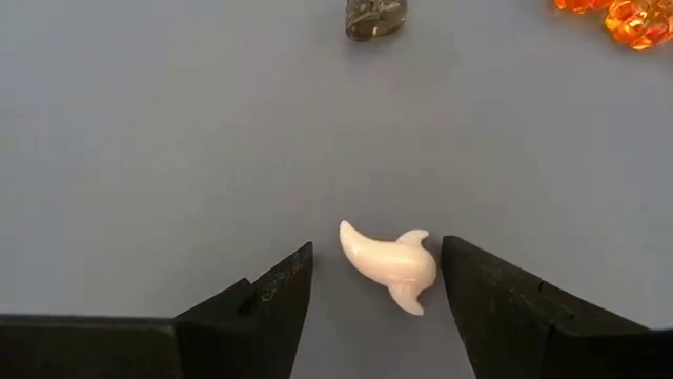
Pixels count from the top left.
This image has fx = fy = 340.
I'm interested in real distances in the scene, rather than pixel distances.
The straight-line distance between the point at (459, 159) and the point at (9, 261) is 162 mm.
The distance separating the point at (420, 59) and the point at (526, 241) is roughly 79 mm.
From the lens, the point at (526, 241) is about 121 mm away.
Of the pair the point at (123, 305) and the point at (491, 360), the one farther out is the point at (123, 305).
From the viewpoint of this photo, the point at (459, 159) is 126 mm away.
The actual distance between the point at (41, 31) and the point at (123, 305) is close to 112 mm.
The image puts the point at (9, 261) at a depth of 115 mm.
